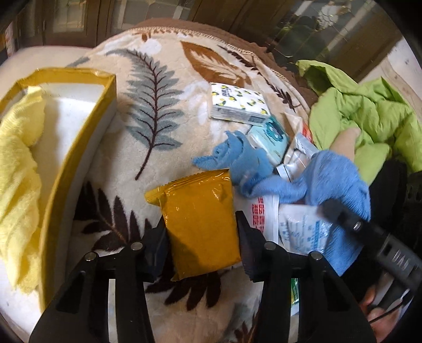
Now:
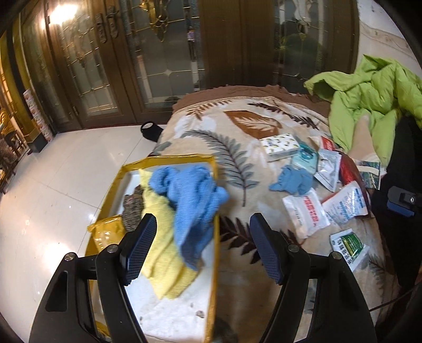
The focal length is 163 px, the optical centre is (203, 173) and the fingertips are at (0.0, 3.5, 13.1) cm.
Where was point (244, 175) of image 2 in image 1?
[161, 126]
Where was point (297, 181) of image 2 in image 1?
[246, 166]
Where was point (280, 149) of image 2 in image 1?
[238, 106]
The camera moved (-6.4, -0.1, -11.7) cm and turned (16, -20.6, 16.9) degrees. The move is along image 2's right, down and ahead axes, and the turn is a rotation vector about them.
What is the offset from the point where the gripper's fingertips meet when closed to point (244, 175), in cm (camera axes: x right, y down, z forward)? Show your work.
Same point in image 1: (161, 126)
Lens distortion: too large to triangulate
Estimated depth ≈ 28.8 cm
Right of the camera ≈ 7.5 cm
Down from the camera ≈ 0.5 cm
Offset = (right, down, depth) − fingertips = (7.5, 0.5, 28.8) − (0.0, 3.5, 13.1) = (7.5, -3.0, 15.7) cm
Between the fingers? no
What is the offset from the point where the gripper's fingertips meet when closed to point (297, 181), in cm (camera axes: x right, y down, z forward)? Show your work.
Same point in image 1: (246, 166)
Lens distortion: too large to triangulate
Estimated depth ≈ 22.9 cm
Right of the camera ≈ 15.0 cm
Down from the camera ≈ 1.4 cm
Offset = (right, down, depth) − fingertips = (15.0, 1.4, 22.9) − (0.0, 3.5, 13.1) = (15.0, -2.1, 9.8) cm
Between the fingers? no
